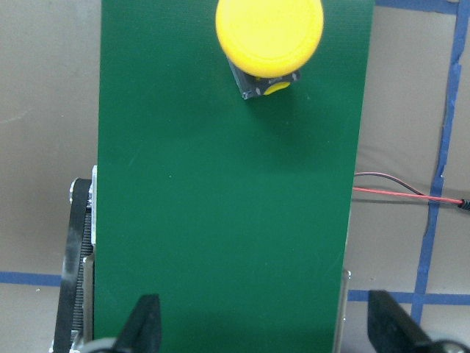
How far does the camera sit from the yellow button near <270, 30>?
Roughly 13.0 cm.
How far should the fingers shift up or down, in the wrist frame, to be in line with the yellow button near <270, 30>?
Up: 11.6 cm.
What left-right shift would put the TCP in line with the yellow button near <270, 30>?
Right: 0.1 cm.
